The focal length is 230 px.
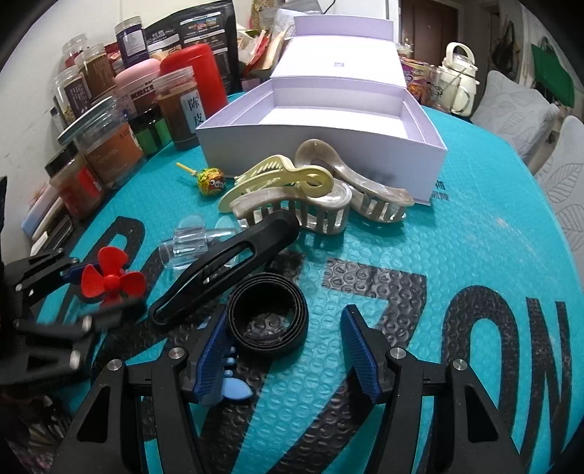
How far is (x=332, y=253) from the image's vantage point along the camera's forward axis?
0.487 feet

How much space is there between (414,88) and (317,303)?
520 millimetres

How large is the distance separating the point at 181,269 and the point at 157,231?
6.3 cm

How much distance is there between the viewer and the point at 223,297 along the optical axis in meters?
0.136

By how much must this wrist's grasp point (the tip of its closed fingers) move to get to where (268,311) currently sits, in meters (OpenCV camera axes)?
(-0.012, 0.001, -0.001)

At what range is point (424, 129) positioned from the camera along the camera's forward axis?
177 millimetres

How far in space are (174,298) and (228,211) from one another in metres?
0.089

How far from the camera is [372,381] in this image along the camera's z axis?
62 millimetres

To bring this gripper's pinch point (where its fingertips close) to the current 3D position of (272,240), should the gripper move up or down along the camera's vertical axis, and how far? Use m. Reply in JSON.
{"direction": "up", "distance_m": 0.041}

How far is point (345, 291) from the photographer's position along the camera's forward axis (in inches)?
5.19

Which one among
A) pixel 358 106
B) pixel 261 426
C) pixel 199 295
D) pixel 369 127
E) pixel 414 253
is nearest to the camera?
pixel 261 426

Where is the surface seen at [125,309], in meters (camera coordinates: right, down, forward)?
(-0.104, 0.039, 0.114)

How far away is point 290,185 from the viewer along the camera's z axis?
14.1 centimetres

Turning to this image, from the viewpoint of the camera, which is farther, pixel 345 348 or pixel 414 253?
pixel 414 253

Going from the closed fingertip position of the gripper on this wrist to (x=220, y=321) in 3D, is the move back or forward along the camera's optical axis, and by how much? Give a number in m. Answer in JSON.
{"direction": "back", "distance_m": 0.033}

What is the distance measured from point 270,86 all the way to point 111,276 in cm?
34.6

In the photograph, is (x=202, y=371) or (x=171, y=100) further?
(x=171, y=100)

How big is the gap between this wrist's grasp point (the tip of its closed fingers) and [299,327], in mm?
33

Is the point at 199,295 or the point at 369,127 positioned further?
the point at 369,127

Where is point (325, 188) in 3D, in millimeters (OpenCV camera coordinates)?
(21, -33, 117)

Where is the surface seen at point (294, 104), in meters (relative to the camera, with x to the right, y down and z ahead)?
(0.012, -0.243, 0.323)

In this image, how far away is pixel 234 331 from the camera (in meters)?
0.097

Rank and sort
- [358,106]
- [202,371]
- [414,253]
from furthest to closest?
[358,106] > [414,253] > [202,371]

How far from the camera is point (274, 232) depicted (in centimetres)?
12.8

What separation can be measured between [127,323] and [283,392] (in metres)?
0.120

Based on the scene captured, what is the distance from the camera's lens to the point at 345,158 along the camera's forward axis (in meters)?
0.163

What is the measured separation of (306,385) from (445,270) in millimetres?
120
